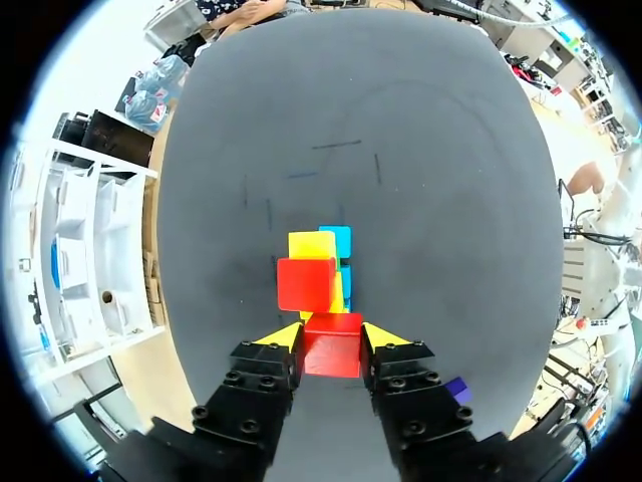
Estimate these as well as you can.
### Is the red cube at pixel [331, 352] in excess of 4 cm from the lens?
Yes.

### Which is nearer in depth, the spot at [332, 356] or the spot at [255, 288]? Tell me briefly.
The spot at [332, 356], it seems.

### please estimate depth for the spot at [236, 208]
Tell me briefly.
Roughly 24.5 cm from the viewpoint.

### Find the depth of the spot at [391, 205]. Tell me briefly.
Depth: 22.5 cm.

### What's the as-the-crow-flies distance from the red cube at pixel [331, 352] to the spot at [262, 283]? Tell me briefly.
16.1 cm or so.

